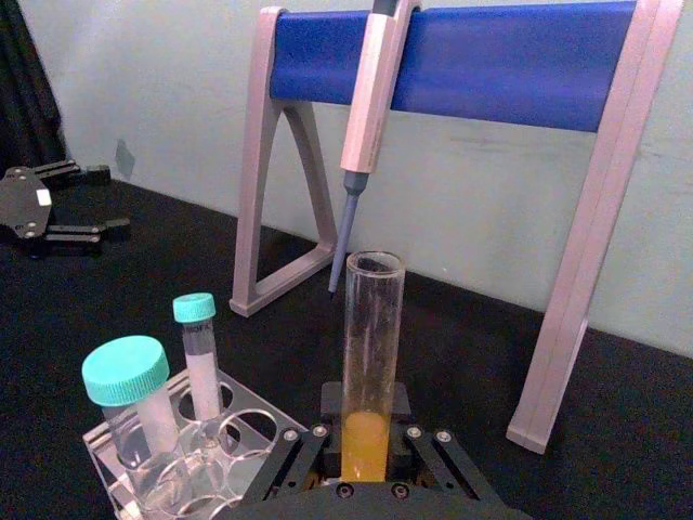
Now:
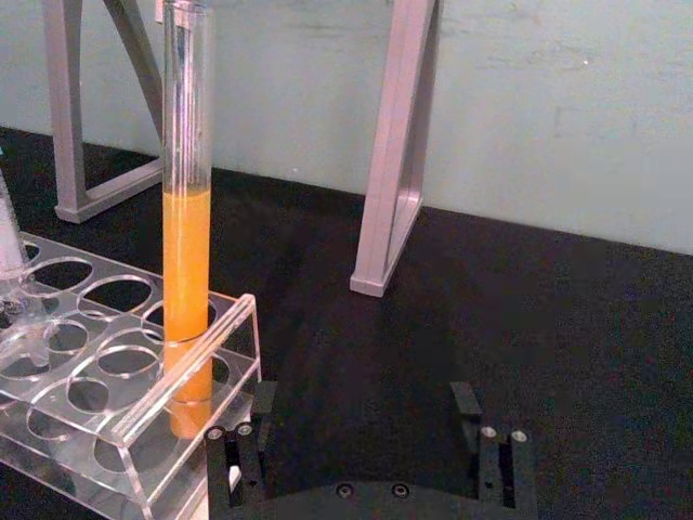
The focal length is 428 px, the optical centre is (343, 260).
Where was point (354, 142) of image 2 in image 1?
[512, 252]
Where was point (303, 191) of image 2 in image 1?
[453, 294]
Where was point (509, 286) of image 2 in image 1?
out of view
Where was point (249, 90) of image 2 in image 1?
[407, 193]
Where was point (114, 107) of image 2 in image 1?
[281, 195]
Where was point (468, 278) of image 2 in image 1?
[649, 443]
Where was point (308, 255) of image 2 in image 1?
[459, 381]
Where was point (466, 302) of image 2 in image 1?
[649, 480]
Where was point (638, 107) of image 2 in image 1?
out of view
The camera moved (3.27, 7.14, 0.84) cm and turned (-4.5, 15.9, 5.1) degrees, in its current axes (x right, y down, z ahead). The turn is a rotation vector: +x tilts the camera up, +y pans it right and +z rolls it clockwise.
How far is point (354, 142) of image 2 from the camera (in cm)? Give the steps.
Match in image 1: (512, 252)
Lens distortion: small
Without the rotation = (512, 252) rotated by (4.5, -15.9, -5.1) degrees = (383, 211)
Parallax in y = 211 - 142 = 69 px
Pixels from centre = 211 - 260 = -49 px
Depth = (focal length * move down - pixels from centre * move ahead) / parallax = (428 * 7.14 - (-49) * 0.84) / 69 = (3055.92 - (-41.16)) / 69 = 3097.08 / 69 = 44.9 cm
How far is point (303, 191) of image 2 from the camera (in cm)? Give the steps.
Match in image 1: (453, 294)
Lens distortion: small
Without the rotation = (453, 294) rotated by (4.5, -15.9, -5.1) degrees = (333, 255)
Parallax in y = 255 - 191 = 64 px
Pixels from centre = 255 - 260 = -5 px
Depth = (focal length * move down - pixels from centre * move ahead) / parallax = (428 * 7.14 - (-5) * 0.84) / 64 = (3055.92 - (-4.2)) / 64 = 3060.12 / 64 = 47.8 cm
